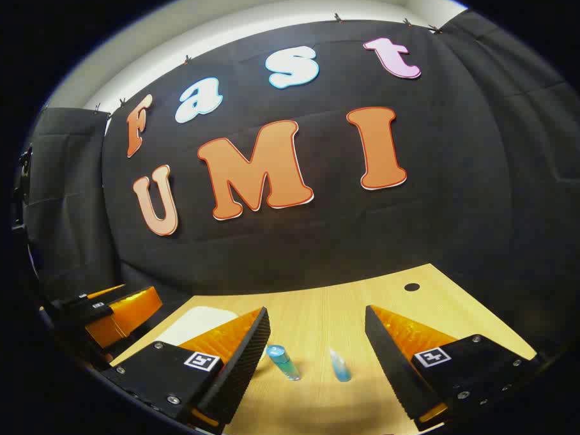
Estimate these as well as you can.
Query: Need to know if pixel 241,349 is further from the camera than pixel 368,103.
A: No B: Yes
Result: A: No
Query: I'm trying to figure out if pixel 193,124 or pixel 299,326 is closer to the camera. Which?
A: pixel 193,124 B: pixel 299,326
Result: B: pixel 299,326
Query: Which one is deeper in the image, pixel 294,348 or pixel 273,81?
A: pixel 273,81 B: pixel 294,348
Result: A: pixel 273,81
